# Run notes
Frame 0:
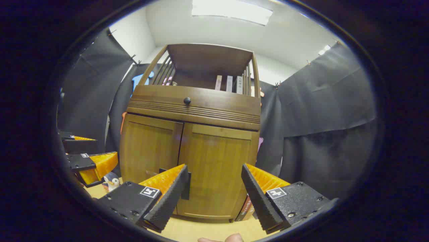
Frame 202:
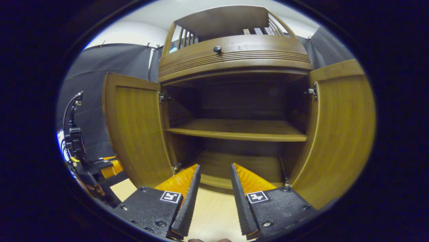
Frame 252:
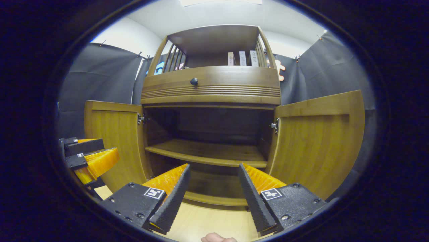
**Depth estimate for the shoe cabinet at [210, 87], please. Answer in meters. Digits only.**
0.338

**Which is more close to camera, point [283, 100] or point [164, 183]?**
point [164, 183]

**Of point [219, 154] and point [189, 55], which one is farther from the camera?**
point [189, 55]

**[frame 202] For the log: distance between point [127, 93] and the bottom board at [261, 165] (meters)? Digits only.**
0.727

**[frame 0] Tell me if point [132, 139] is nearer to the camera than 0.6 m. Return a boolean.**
True

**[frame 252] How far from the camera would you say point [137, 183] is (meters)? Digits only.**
0.335

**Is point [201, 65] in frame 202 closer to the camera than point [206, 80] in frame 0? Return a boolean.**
True

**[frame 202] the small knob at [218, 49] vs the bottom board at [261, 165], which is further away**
bottom board

